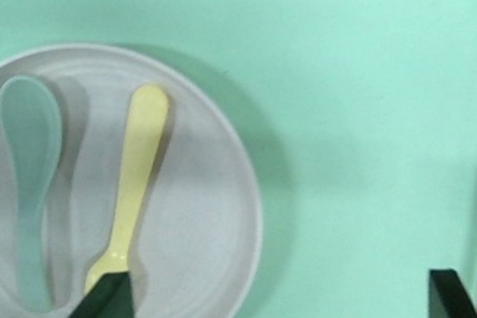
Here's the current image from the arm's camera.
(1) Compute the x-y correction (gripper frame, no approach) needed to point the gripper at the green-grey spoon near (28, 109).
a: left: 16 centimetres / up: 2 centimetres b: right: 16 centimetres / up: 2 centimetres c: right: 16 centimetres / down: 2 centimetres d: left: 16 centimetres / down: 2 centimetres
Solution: a
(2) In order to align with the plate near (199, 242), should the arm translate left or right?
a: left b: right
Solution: a
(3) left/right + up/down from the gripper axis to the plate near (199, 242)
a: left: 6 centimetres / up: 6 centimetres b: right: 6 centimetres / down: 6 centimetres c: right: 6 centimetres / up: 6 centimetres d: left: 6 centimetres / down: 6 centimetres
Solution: d
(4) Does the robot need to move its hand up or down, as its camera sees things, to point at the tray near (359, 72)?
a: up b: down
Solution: a
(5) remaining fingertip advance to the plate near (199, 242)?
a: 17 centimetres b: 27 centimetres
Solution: a
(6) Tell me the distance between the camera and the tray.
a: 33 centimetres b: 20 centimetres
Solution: a
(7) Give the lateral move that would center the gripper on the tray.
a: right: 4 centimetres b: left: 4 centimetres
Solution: a
